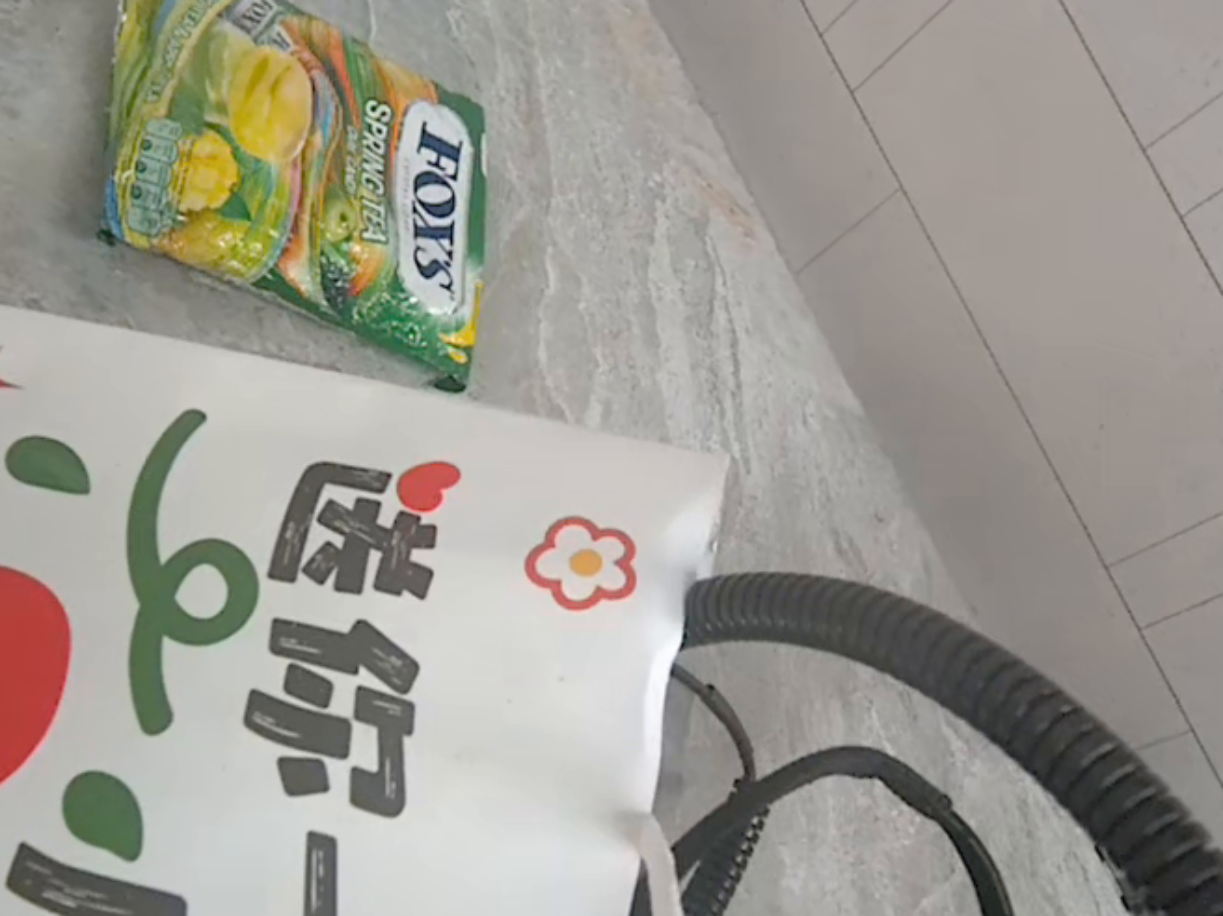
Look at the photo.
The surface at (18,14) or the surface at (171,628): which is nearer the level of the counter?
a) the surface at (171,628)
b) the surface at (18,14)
b) the surface at (18,14)

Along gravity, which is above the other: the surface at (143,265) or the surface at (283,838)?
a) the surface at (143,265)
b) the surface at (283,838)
b) the surface at (283,838)

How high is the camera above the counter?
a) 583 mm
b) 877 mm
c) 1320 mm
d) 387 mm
d) 387 mm

